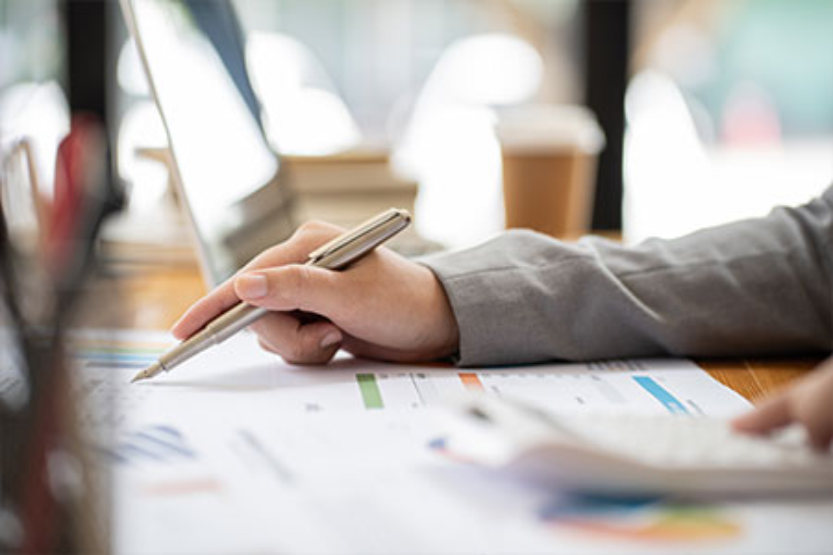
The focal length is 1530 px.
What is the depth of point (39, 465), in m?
0.460
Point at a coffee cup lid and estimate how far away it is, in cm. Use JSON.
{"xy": [548, 128], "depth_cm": 121.2}
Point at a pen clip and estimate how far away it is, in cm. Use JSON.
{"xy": [361, 234], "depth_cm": 67.4}
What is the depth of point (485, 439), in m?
0.512
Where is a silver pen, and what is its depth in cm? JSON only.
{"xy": [250, 313], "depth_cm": 67.3}
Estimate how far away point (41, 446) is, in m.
0.461
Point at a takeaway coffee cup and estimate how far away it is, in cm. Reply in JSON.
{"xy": [548, 167], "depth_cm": 123.8}
